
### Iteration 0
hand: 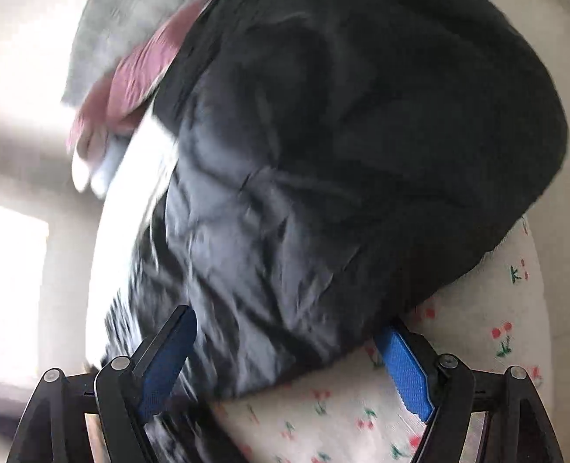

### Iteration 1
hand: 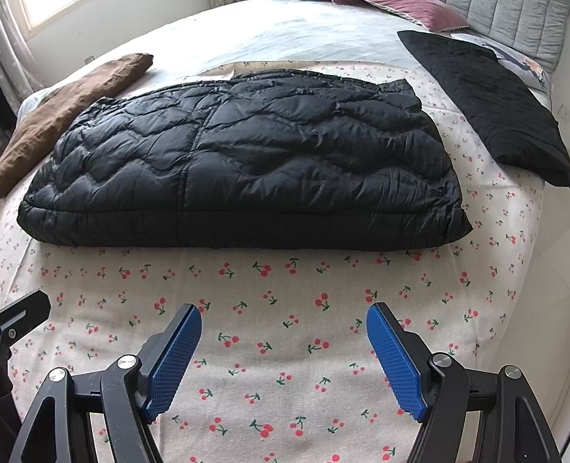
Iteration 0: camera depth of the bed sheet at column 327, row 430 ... 100 mm
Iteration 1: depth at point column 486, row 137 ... 320 mm
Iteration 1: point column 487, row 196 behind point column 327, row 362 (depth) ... 90 mm
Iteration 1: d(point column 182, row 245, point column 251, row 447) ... 197 mm
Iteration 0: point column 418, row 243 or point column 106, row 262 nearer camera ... point column 418, row 243
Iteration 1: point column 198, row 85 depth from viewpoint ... 359 mm
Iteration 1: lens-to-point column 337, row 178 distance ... 232 mm
